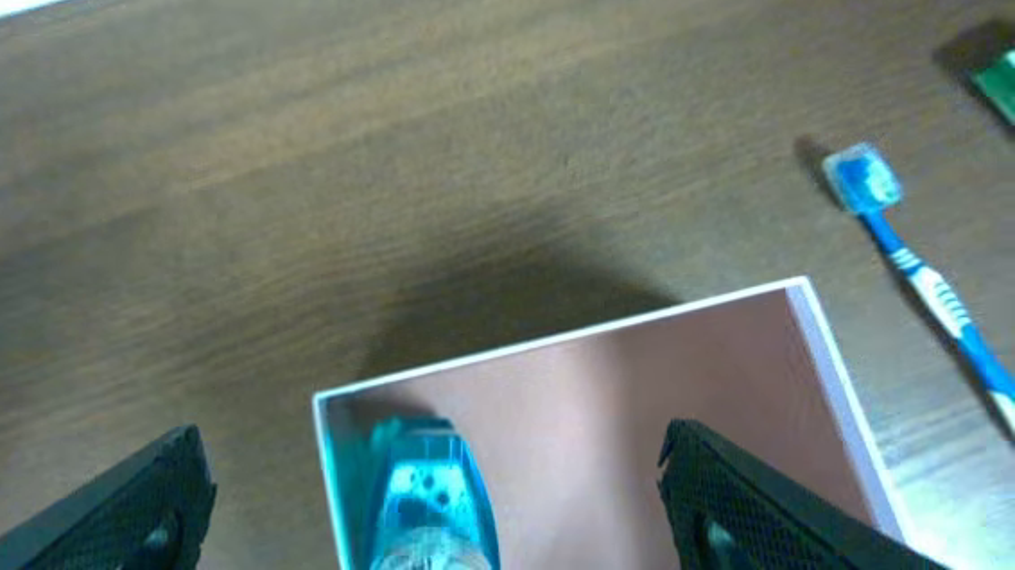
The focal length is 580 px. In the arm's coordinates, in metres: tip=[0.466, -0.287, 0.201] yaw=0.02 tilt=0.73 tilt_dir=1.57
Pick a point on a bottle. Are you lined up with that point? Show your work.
Bottle: pixel (433, 441)
Spot straight below the gripper: (435, 435)
Offset right in the image ≈ 0.000 m
Offset up in the image ≈ -0.001 m
Image right, in the arm's axes = (cos(yaw), sin(yaw)) = (cos(0.02), sin(0.02)) = (1.000, 0.020)
Image up, in the arm's axes = (-sin(yaw), cos(yaw)) = (-0.020, 1.000)
Move = offset right × image right + offset up × image up = 0.000 × (1.000, 0.020) + (-0.001) × (-0.020, 1.000) = (0.000, -0.001) m
Target = tip + move = (0.466, -0.287) + (0.000, -0.001) = (0.466, -0.288) m
Distance to move = √(0.000² + (-0.001)²) = 0.001 m
Lined up (within 0.02 m)? 0.001 < 0.02, so yes
